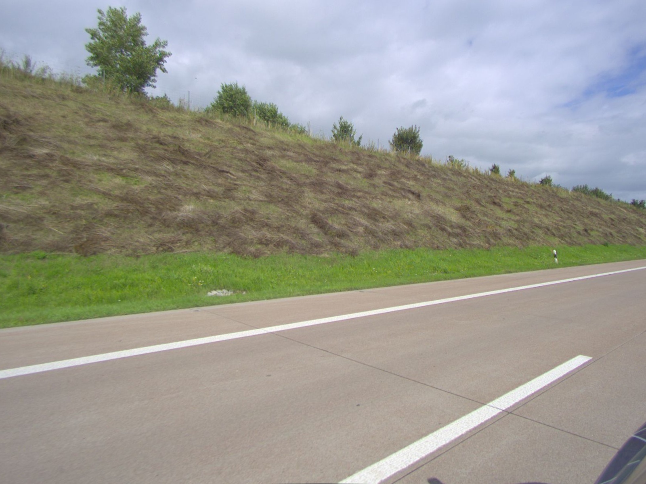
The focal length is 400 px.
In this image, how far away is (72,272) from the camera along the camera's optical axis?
1099 centimetres

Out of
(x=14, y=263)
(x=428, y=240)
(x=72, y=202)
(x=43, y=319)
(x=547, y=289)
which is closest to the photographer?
(x=43, y=319)

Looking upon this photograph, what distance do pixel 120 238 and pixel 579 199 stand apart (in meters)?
74.7

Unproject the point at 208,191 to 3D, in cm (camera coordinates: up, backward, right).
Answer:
(218, -1804, -518)

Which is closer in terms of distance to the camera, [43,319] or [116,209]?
[43,319]

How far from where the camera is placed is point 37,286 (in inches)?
387

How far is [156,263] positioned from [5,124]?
9.42m

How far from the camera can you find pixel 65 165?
15.2 meters

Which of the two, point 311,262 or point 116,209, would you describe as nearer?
point 116,209

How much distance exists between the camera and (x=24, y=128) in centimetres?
1616

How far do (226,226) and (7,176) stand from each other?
24.3 ft

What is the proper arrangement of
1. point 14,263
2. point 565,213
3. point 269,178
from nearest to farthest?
point 14,263
point 269,178
point 565,213

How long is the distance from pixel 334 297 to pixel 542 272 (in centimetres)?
1245

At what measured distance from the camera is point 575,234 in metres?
41.6

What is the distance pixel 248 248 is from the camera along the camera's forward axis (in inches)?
612

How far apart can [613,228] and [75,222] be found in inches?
2551

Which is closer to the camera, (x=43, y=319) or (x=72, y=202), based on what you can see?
(x=43, y=319)

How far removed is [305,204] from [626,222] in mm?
67781

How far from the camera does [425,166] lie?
132ft

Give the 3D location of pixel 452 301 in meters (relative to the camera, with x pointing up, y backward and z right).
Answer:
(-1.37, -9.67, 3.12)

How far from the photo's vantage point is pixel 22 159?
1451cm

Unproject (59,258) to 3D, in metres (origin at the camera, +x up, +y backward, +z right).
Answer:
(-0.45, -11.26, -7.40)

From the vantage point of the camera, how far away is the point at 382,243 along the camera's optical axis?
829 inches
